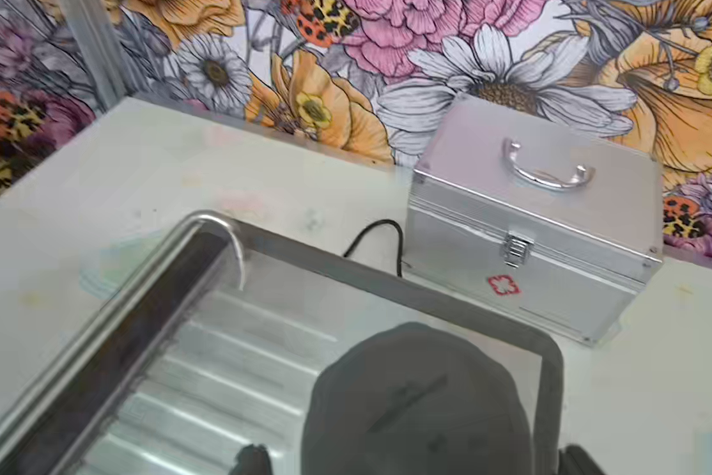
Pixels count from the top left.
(1) How distant is the grey cap from the gripper fingertips (cm)? Roughly is fine.
Solution: Approx. 3cm
(2) How far from the tips of my gripper is the silver case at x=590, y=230 (cm)? Roughly is fine.
Solution: Approx. 37cm
